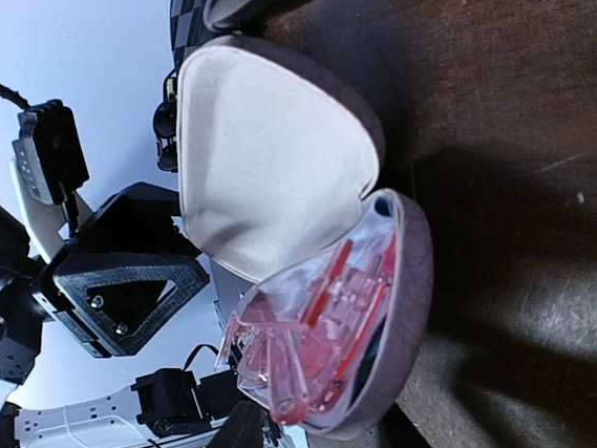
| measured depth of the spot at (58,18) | 45 cm |
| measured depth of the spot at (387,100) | 9 cm |
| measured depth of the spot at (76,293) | 16 cm |
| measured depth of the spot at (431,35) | 7 cm |
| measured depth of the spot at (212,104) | 9 cm |
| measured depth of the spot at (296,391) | 7 cm |
